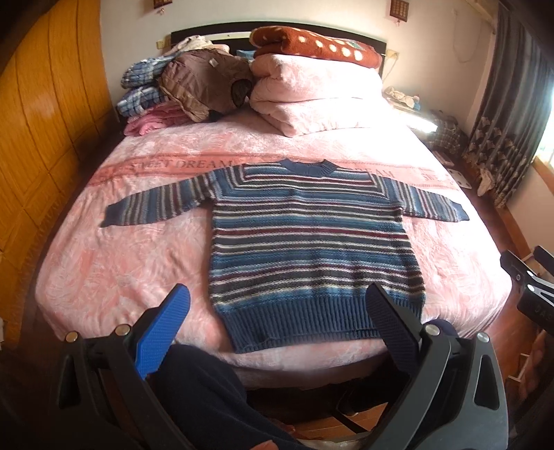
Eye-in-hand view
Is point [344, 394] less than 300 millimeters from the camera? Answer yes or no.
no

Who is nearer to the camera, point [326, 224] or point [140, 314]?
point [140, 314]

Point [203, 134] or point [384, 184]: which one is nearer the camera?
point [384, 184]

